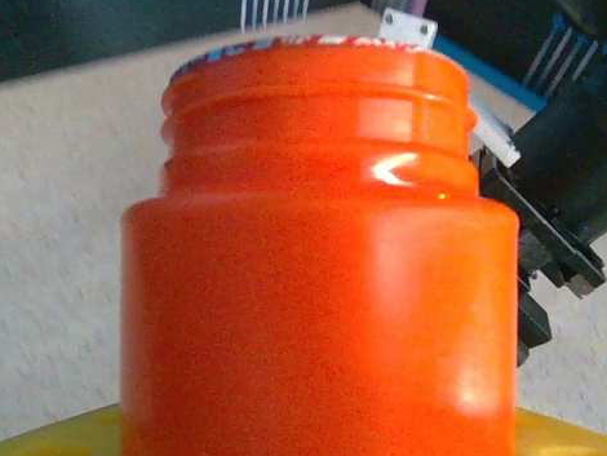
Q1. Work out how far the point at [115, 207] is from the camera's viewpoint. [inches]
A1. 16.2 in.

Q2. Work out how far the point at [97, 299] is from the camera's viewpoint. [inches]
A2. 13.8 in.

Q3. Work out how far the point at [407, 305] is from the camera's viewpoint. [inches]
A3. 1.9 in.

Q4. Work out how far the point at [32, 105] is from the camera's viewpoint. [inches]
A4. 18.9 in.

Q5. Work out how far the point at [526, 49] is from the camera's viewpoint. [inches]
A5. 27.3 in.

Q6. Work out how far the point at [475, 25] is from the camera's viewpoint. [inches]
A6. 29.0 in.

